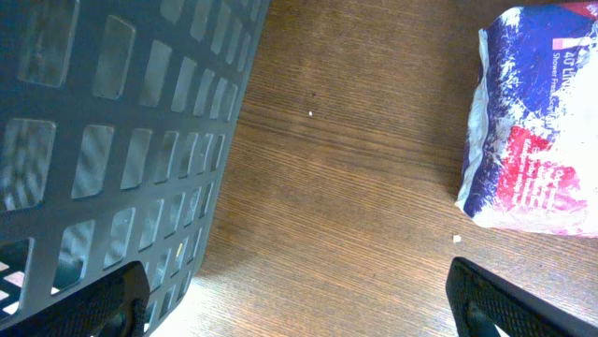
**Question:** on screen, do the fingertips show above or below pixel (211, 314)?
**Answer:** above

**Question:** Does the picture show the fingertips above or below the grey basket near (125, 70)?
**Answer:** below

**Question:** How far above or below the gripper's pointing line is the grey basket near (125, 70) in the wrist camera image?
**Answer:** 5.6 cm up

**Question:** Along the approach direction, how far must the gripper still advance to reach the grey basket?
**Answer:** about 4.5 cm

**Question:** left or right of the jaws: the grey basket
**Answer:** left

